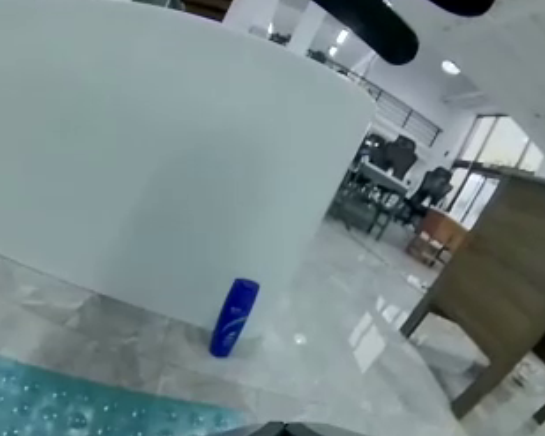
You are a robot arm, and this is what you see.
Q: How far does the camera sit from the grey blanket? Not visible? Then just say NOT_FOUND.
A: NOT_FOUND
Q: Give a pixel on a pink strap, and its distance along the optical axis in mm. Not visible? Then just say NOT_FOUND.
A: NOT_FOUND
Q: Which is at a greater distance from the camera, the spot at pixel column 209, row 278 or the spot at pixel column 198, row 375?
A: Between the spot at pixel column 209, row 278 and the spot at pixel column 198, row 375, the one lying at greater depth is the spot at pixel column 209, row 278.
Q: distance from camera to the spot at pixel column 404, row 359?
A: The spot at pixel column 404, row 359 lies at roughly 793 mm from the camera.
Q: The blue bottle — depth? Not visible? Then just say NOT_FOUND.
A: The range from the camera to the blue bottle is 472 mm.
